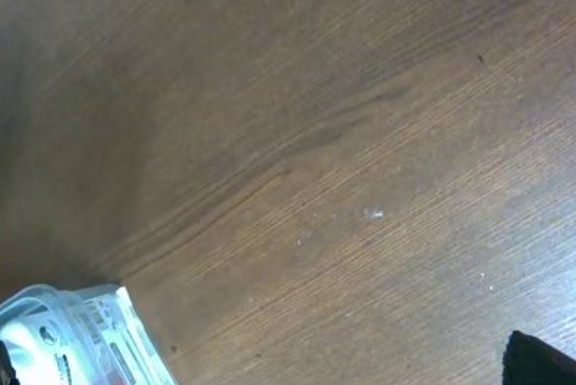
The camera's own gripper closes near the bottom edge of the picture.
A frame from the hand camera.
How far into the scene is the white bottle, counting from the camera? 0.287 metres
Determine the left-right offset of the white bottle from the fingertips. left 0.120 metres
